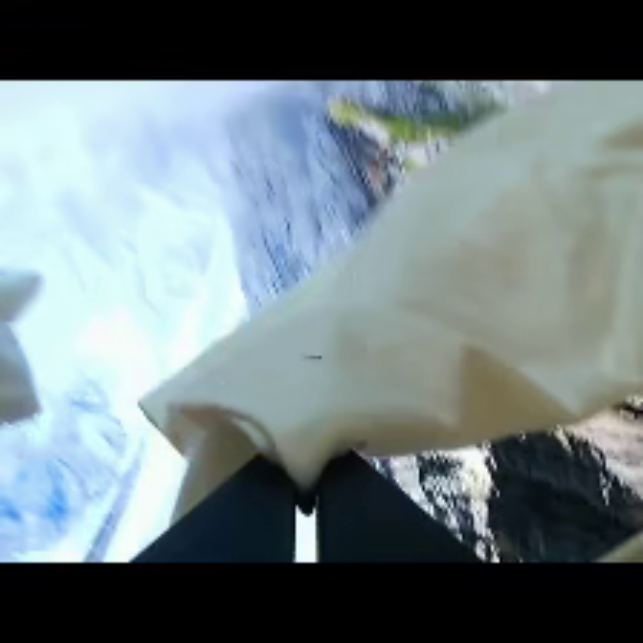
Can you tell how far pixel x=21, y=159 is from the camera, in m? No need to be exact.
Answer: 0.57 metres or so.
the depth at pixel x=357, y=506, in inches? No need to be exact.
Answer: Estimated at 5 inches.
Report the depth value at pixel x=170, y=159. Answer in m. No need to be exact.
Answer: Looks like 0.59 metres.
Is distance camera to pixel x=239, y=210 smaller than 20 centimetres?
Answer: No
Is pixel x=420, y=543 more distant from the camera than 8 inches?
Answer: No
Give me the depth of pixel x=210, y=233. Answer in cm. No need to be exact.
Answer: Around 59 centimetres.
